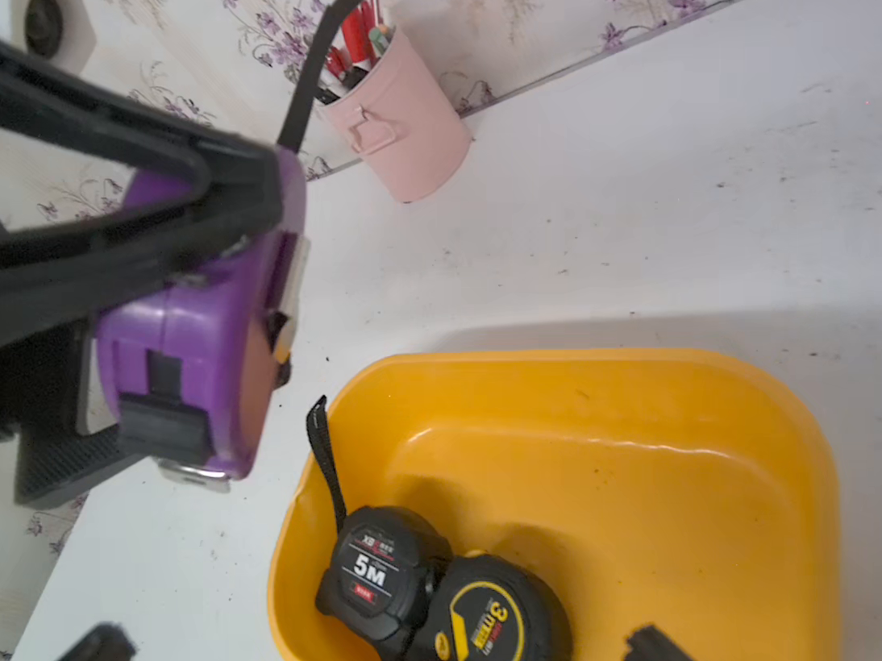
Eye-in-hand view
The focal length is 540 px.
- Tool tip up/down in camera frame to the purple tape measure at x=193, y=347: up
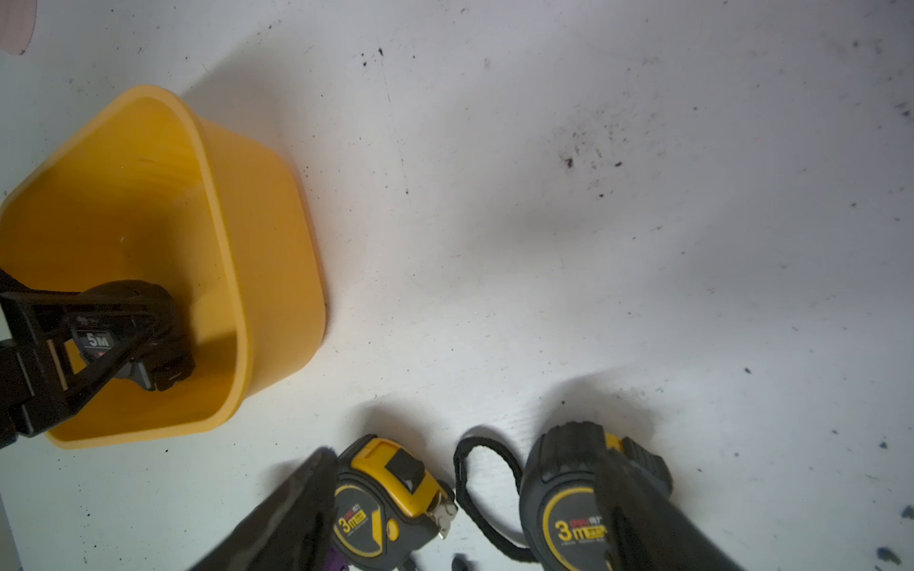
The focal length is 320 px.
- Tool tip up/down in camera frame to the black-and-yellow tape measure at x=395, y=506: down
